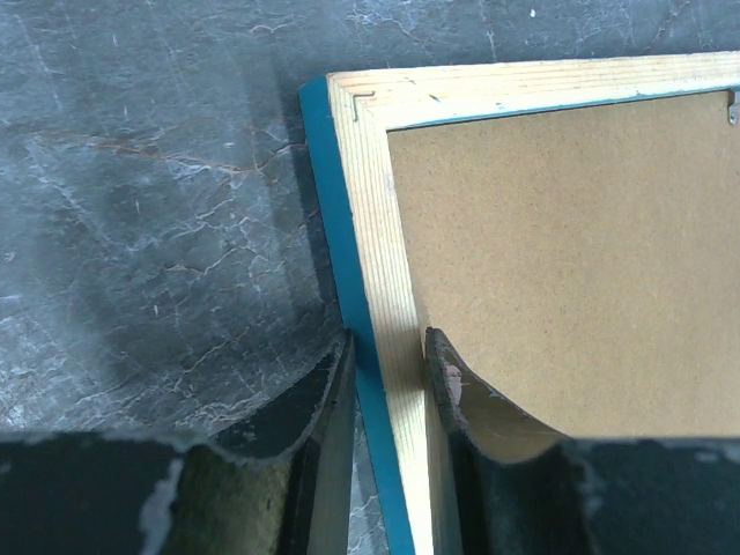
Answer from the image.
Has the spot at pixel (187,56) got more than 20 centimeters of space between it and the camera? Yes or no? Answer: No
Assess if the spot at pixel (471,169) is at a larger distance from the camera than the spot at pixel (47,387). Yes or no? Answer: Yes
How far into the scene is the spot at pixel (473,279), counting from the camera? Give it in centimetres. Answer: Approximately 16.4 centimeters
